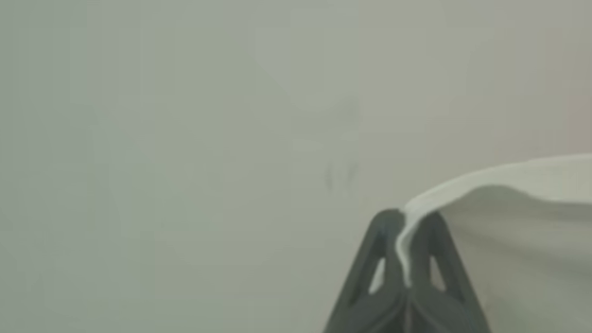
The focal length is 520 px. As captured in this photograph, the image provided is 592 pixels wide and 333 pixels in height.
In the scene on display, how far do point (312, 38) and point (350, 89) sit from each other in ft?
0.099

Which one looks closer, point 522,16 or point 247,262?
point 522,16

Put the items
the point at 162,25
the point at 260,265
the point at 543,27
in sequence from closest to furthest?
the point at 543,27 < the point at 162,25 < the point at 260,265

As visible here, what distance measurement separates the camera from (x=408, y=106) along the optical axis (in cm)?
26.1

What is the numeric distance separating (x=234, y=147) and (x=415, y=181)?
95mm

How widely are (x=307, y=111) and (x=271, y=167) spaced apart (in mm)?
35

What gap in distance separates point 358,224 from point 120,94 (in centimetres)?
13.5

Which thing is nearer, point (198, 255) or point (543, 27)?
point (543, 27)

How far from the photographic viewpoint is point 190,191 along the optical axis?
0.957ft

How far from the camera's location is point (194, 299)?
30.9 centimetres

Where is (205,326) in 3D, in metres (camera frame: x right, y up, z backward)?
(-0.050, -0.092, -0.313)

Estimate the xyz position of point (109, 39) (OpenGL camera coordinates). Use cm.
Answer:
(-8.6, 6.0, -27.8)

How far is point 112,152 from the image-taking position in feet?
0.960

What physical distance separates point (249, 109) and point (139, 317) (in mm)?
138

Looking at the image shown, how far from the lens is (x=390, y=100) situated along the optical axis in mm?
262

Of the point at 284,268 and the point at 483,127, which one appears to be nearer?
the point at 483,127

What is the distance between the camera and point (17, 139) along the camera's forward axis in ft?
0.980

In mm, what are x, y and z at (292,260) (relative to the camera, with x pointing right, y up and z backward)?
(-2, -52, -294)

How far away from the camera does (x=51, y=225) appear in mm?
309

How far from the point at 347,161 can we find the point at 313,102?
35 mm

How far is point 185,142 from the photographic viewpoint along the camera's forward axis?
11.23 inches

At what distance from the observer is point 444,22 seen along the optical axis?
0.248m

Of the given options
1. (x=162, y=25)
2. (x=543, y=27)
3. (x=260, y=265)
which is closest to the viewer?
(x=543, y=27)
